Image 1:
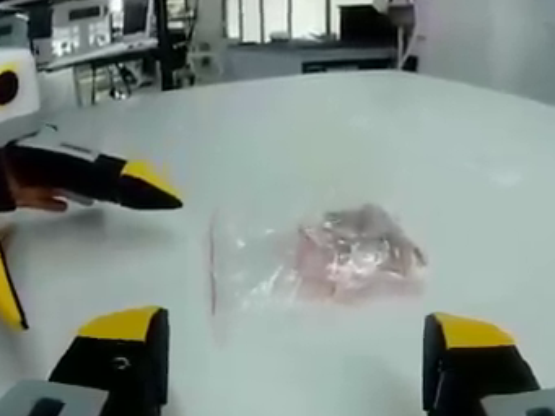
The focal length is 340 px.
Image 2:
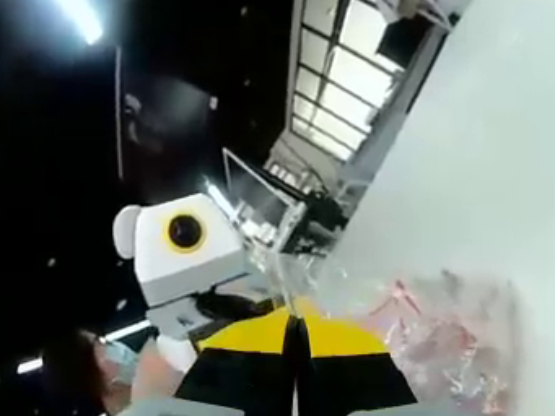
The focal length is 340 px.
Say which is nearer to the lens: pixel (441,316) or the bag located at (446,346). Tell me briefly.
Going with the bag located at (446,346).
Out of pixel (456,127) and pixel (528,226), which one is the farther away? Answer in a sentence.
The more distant is pixel (456,127).
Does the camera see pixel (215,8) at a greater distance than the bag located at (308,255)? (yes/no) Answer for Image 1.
Yes.
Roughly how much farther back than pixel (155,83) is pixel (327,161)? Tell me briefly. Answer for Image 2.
Close to 493.1 centimetres.
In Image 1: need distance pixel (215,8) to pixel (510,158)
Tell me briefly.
~550.4 centimetres
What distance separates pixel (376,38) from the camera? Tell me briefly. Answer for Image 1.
Roughly 287.7 centimetres from the viewpoint.
